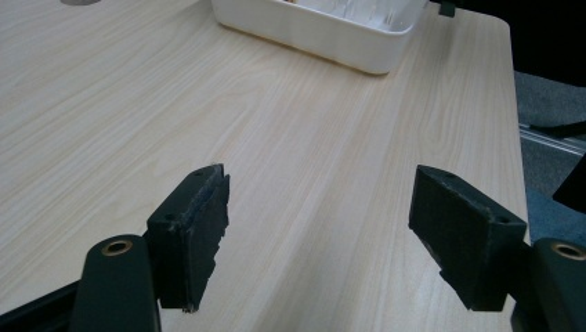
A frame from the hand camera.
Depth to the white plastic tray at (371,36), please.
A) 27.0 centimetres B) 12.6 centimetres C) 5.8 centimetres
A
